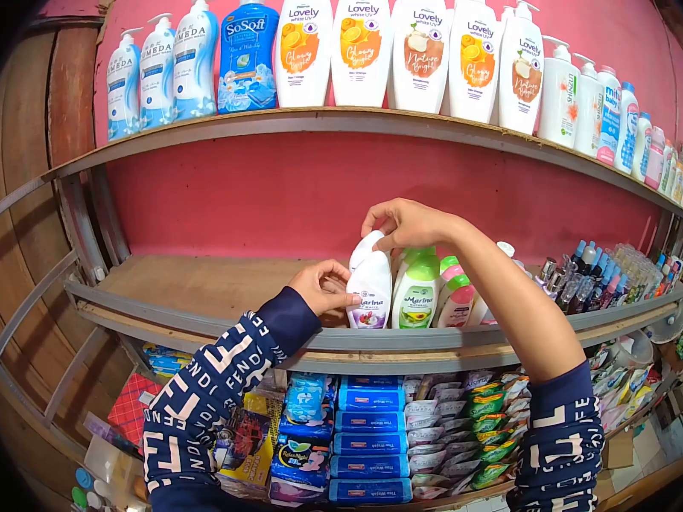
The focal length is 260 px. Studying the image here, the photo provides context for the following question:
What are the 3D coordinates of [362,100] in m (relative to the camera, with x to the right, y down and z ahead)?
(0.025, -0.215, 0.314)

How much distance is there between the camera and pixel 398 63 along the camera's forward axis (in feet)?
0.908

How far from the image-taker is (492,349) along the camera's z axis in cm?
38.2

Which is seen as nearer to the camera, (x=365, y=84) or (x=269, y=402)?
(x=365, y=84)

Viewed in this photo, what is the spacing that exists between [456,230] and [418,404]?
552mm

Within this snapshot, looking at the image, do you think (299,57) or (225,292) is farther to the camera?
(225,292)

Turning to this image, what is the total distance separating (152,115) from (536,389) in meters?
0.701

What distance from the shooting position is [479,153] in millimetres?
503

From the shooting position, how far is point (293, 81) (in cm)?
29.9

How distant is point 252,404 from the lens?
2.192 ft

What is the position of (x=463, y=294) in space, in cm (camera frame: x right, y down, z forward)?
(18.7, 5.9, 37.1)

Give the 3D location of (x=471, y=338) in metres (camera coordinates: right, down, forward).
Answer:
(0.201, 0.130, 0.358)

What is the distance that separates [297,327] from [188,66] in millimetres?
438

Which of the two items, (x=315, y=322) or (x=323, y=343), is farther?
(x=323, y=343)

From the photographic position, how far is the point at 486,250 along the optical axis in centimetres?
24.9

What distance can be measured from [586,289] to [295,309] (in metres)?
0.556

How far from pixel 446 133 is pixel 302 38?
24.0cm

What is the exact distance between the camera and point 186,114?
32.7 centimetres

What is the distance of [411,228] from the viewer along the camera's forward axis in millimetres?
298

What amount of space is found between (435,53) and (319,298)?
14.72 inches

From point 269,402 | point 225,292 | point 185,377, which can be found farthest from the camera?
point 269,402

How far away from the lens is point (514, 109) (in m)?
0.282

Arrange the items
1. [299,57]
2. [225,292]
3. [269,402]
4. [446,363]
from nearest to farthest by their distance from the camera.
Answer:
[299,57]
[446,363]
[225,292]
[269,402]
